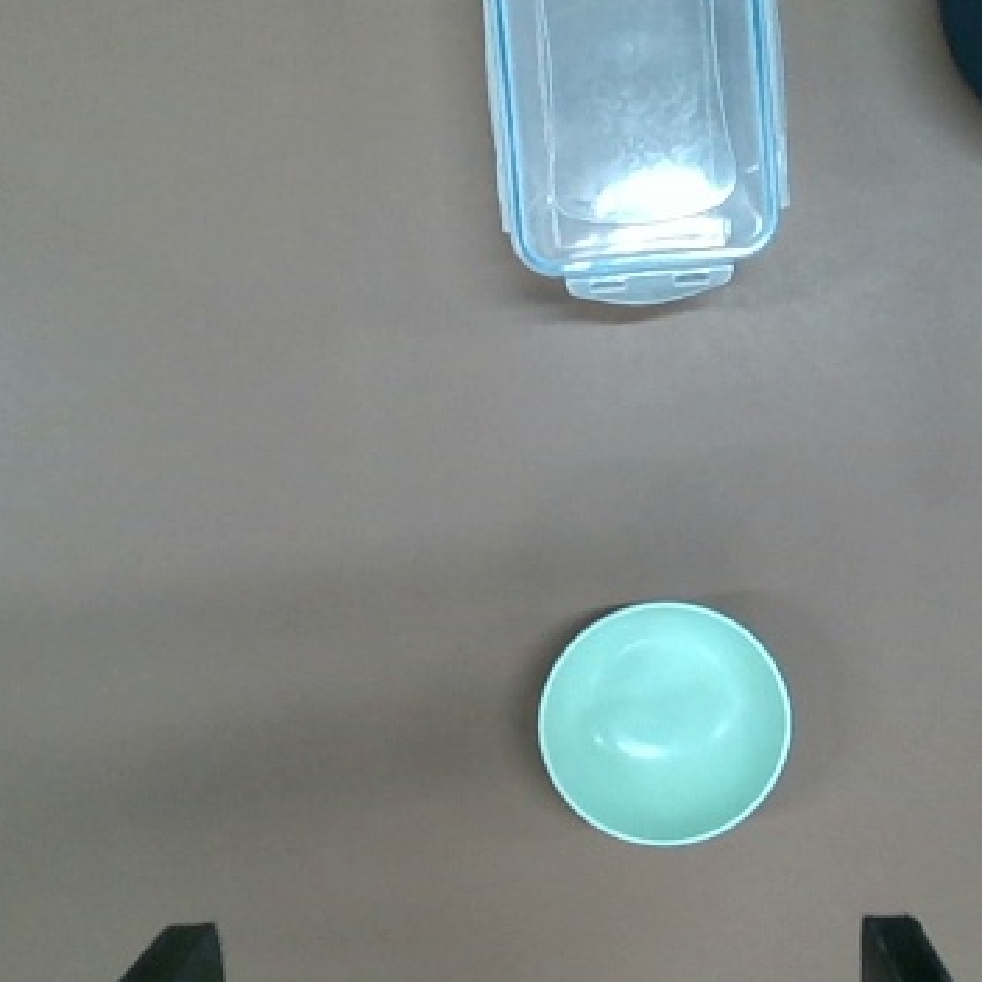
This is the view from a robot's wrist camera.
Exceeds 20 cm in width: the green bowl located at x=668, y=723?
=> No
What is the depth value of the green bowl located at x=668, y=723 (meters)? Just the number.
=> 0.622
